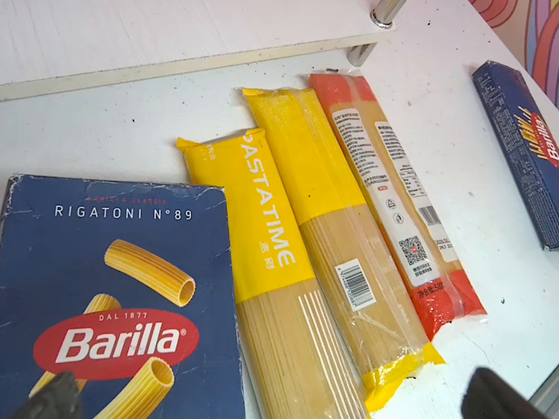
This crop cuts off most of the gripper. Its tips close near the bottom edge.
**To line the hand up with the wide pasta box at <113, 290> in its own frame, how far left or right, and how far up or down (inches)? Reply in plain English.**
Move 3.7 inches to the left and 3.1 inches down.

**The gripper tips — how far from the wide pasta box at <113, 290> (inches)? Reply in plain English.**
6.8 inches, roughly.

